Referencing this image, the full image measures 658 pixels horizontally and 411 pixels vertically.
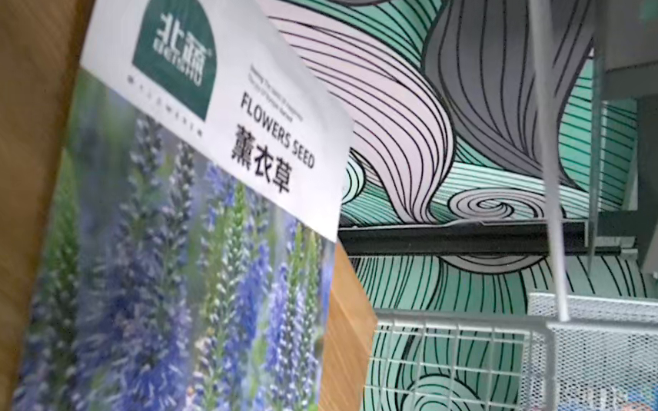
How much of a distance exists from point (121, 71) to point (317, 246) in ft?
0.301

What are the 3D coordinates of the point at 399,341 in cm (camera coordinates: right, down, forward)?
(8.6, 17.2, 71.9)

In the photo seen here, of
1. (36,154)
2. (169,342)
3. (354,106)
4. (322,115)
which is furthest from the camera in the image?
(354,106)

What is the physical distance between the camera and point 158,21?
10.9 centimetres

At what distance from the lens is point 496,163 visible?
0.581 meters

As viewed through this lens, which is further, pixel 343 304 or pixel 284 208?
pixel 343 304

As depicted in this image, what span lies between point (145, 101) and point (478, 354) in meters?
0.647

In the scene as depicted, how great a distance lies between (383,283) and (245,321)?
0.630m

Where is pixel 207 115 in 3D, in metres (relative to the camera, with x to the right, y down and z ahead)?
(-0.029, -0.020, 0.123)

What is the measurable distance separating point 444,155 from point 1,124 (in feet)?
1.733

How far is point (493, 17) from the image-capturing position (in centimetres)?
40.2

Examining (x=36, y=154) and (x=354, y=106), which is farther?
(x=354, y=106)

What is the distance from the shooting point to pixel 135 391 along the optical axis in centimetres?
9.6

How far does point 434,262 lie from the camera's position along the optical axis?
2.432 ft

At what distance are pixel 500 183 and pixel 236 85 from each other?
1.727 ft

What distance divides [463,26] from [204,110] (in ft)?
1.066

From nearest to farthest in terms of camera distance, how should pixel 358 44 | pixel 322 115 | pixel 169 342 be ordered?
pixel 169 342 < pixel 322 115 < pixel 358 44

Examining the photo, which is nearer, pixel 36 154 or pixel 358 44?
pixel 36 154

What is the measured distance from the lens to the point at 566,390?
0.573 metres

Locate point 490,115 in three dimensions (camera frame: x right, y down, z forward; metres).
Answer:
(0.130, -0.069, 0.508)

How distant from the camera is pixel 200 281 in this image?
0.385ft

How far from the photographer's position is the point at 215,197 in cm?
12.4

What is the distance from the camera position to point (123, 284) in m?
0.096
